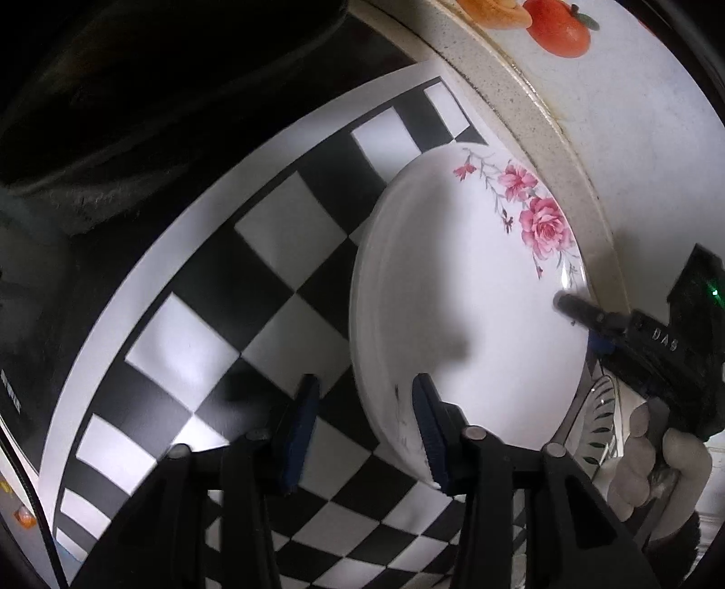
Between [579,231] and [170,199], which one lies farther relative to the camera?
[579,231]

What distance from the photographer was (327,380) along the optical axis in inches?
5.40

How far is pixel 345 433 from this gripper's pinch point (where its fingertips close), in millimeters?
35

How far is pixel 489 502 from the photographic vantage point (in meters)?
0.049

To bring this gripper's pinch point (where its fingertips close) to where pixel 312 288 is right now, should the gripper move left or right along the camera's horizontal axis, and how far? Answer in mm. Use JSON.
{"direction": "left", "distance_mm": 25}

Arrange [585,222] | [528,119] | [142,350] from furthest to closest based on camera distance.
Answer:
1. [585,222]
2. [528,119]
3. [142,350]

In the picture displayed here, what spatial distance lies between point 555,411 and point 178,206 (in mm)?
269

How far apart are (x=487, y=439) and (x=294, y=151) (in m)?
0.153

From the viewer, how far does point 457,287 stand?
0.504 ft

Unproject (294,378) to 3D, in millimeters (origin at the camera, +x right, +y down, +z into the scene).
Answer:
(-34, 34, 130)

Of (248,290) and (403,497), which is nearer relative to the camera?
(248,290)

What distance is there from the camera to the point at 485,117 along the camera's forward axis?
0.203m

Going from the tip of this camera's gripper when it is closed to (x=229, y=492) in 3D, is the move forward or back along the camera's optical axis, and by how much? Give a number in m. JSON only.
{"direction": "back", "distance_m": 0.080}

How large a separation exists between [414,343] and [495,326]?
61 mm

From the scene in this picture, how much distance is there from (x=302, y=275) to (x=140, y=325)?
84 millimetres

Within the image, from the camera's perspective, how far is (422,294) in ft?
0.476

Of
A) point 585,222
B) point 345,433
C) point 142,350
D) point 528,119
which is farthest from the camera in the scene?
point 585,222

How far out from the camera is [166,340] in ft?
0.340

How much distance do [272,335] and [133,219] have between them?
94mm

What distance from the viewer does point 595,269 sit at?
0.271 meters

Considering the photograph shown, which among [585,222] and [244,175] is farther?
[585,222]

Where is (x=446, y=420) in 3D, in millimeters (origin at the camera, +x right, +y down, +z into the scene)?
(27, 37, 84)

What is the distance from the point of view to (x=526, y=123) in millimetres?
213

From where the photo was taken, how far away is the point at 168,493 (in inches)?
1.81

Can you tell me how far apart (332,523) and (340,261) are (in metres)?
0.157

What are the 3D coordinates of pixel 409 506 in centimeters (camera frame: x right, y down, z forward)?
(3.1, 13.7, 15.5)

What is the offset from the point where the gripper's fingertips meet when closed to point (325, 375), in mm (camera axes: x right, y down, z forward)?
(-20, -1, 6)
